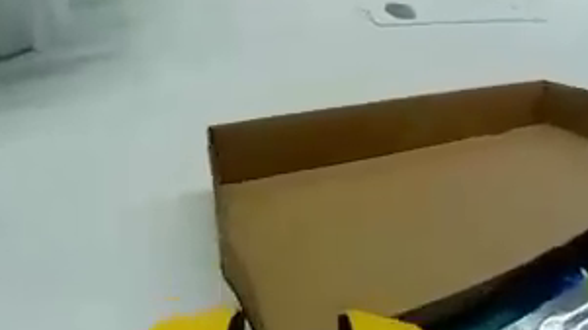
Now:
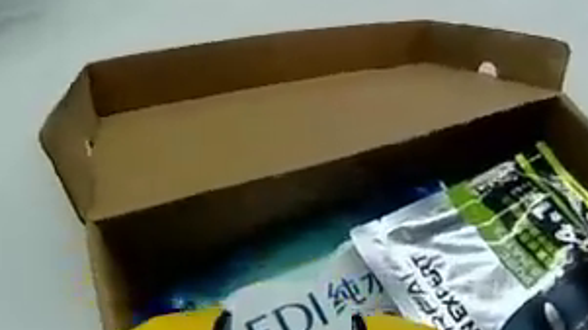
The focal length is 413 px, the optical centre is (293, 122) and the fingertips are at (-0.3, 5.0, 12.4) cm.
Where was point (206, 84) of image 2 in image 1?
[338, 153]
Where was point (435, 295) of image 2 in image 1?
out of view
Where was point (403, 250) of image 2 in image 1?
out of view
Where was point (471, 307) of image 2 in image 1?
out of view
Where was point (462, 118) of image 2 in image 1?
out of view
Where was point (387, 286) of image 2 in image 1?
out of view
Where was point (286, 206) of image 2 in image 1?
[457, 309]
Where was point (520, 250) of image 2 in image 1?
out of view
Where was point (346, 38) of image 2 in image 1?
[475, 102]
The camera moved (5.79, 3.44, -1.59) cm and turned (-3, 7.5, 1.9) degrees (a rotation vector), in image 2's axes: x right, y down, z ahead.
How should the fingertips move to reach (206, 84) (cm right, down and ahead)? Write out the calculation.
In image 1: (338, 153)
Lens distortion: small
Corrected for the turn = (338, 153) rotated by (3, -7.5, -1.9) degrees = (284, 131)
Disparity in x = 284 − 206 = 78 px
Pixels from centre = 284 − 293 = -9 px
Depth = (focal length × move right − pixels from centre × move ahead) / disparity = (413 × 5.79 − (-9) × (-1.59)) / 78 = (2391.27 − 14.31) / 78 = 2376.96 / 78 = 30.5 cm
Right of the camera ≈ -6.6 cm
Down from the camera ≈ -2.8 cm
From the fingertips = (right, down, depth) − fingertips = (-6.6, -2.8, 30.5) − (-0.3, 5.0, 12.4) = (-6.3, -7.8, 18.1) cm
Is that point where the fingertips would close? no
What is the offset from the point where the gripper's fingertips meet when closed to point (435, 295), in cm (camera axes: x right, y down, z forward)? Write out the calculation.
In image 1: out of view, so can't triangulate
Depth by eye ≈ 16.8 cm
Right of the camera ≈ 6.4 cm
Down from the camera ≈ 7.8 cm
From the fingertips = (right, down, depth) − fingertips = (6.4, 7.8, 16.8) − (-0.3, 5.0, 12.4) = (6.7, 2.8, 4.4) cm
Is that point where the fingertips would close? no
